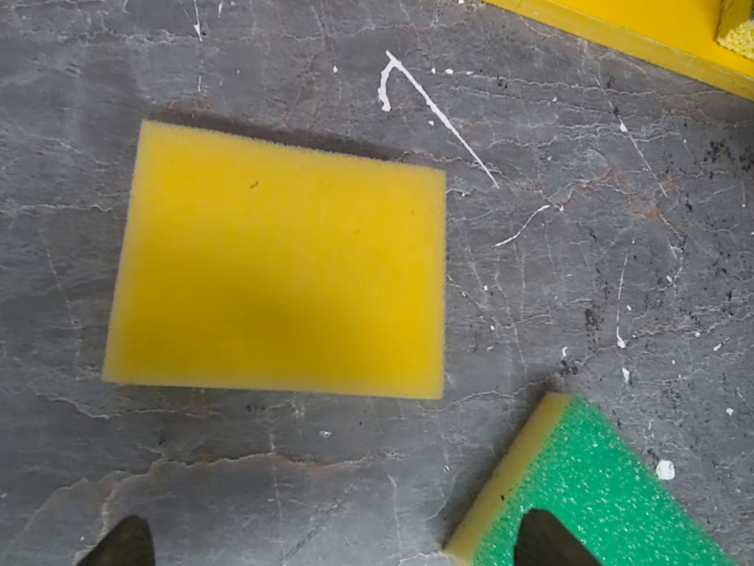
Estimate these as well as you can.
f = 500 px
Reading the photo as a north-up map, which of the bright green rectangular sponge located at 572,471 or the yellow foam sponge located at 281,277 would you reach first when walking in from its northern edge?
A. the bright green rectangular sponge B. the yellow foam sponge
B
After the bright green rectangular sponge located at 572,471 and the yellow foam sponge located at 281,277 trade places, the bright green rectangular sponge located at 572,471 ends up on which side of where it started in the image, left or right?
A. left B. right
A
If the yellow foam sponge located at 281,277 got shoved away from the bright green rectangular sponge located at 572,471, would it move to the right from the camera's view?
A. no B. yes
A
